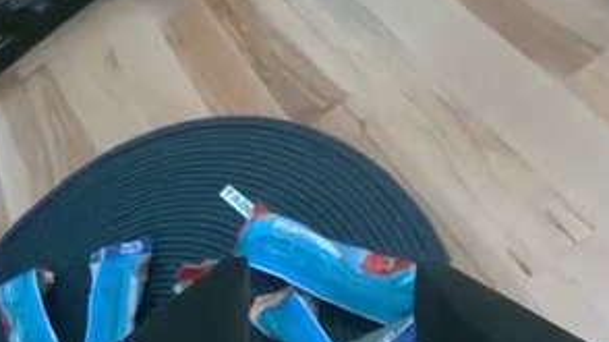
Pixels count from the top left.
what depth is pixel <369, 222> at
14.8 inches
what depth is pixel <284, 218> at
14.4 inches
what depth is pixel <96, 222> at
18.2 inches
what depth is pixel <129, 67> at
21.4 inches
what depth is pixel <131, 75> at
21.2 inches
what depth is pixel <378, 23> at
17.9 inches
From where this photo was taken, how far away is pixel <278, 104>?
17.9 inches
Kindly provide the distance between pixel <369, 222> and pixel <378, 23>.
5.9 inches
